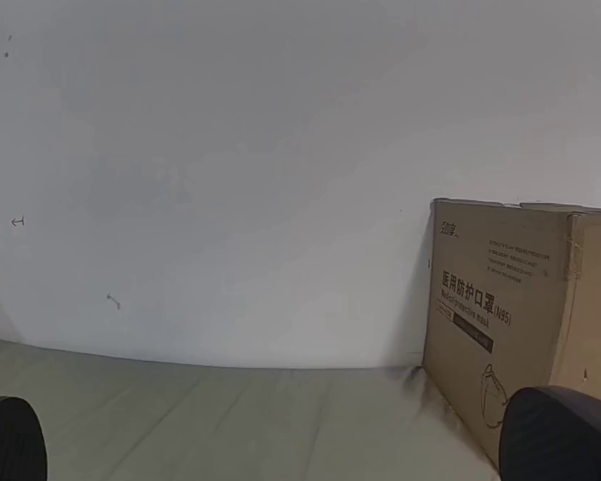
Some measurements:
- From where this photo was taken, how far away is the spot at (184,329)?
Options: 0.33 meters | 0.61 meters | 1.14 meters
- 1.14 meters
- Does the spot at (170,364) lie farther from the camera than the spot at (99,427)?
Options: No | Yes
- Yes
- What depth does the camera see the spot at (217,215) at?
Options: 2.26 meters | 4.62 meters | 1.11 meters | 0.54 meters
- 1.11 meters
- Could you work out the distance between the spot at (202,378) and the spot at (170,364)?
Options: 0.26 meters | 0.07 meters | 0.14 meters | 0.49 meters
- 0.14 meters
